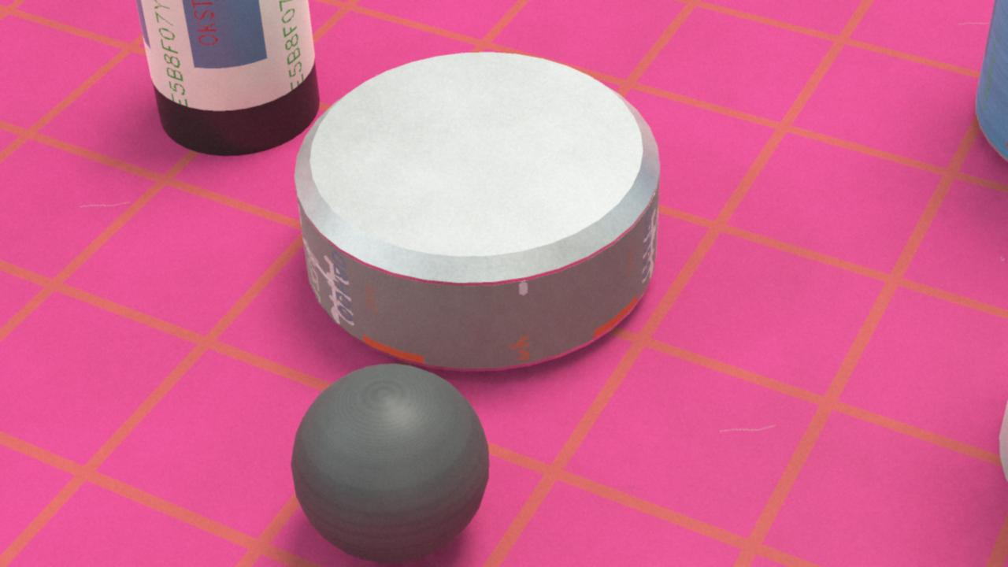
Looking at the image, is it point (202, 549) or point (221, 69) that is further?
point (221, 69)

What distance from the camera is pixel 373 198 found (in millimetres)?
384

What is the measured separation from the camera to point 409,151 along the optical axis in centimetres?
39.6

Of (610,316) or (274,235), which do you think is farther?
(274,235)

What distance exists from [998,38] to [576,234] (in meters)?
0.13

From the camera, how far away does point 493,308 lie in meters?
0.37

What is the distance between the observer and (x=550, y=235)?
372 mm

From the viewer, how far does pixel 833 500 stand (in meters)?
0.36

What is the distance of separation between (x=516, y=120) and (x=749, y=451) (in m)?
0.10

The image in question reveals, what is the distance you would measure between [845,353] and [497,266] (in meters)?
0.09

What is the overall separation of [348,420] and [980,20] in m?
0.25

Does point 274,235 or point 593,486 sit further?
point 274,235

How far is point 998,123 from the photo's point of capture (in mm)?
435

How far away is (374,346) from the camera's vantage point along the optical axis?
391 mm

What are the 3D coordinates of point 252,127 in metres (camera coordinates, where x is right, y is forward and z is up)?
(-0.066, 0.449, 0.041)

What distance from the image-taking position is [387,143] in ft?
1.31

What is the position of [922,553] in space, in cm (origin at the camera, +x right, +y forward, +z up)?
(8.5, 34.9, -5.5)

